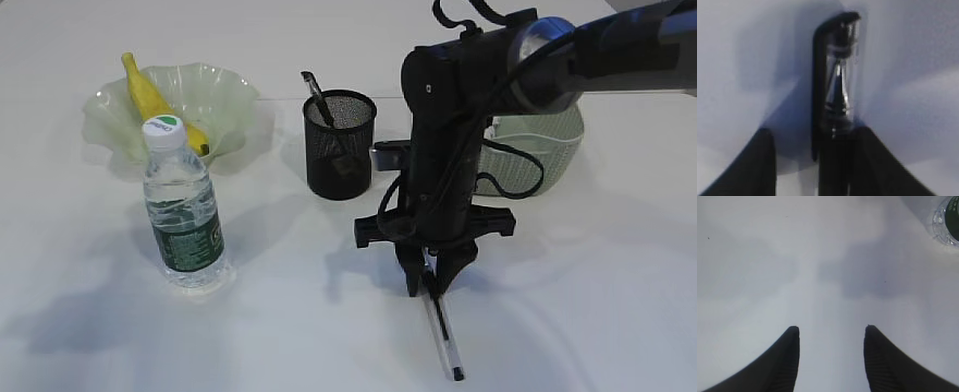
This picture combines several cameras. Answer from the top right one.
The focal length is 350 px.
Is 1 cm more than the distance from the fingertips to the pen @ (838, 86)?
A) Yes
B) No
B
